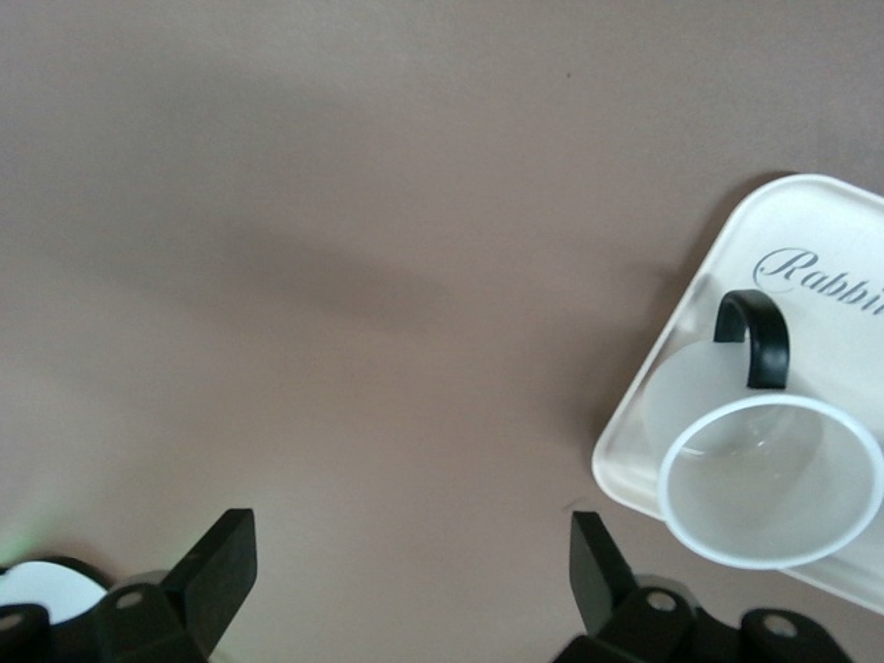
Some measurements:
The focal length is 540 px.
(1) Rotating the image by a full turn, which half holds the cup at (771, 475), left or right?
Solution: Right
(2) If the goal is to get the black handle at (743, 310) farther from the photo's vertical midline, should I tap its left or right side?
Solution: Left
